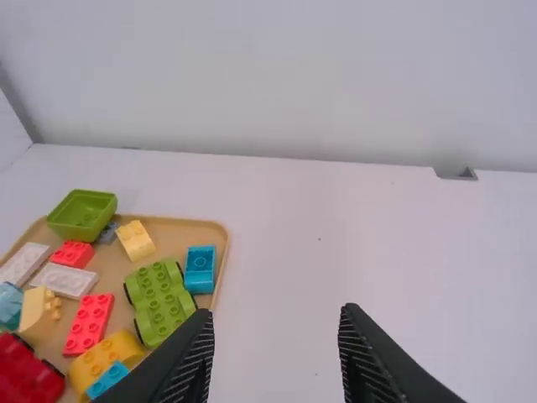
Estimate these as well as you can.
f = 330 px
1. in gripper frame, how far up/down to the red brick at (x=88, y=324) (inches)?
Down by 7.2 inches
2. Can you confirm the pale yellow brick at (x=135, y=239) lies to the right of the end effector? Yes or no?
No
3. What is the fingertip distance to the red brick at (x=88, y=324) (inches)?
About 12.4 inches
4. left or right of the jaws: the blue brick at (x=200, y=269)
Left
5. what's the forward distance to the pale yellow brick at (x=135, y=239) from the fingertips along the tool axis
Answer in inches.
About 10.7 inches
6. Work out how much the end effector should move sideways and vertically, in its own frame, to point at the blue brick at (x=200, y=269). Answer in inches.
Left by 3.4 inches, down by 6.1 inches
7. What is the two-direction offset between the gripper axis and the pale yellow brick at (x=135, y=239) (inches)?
Left by 6.8 inches, down by 5.6 inches
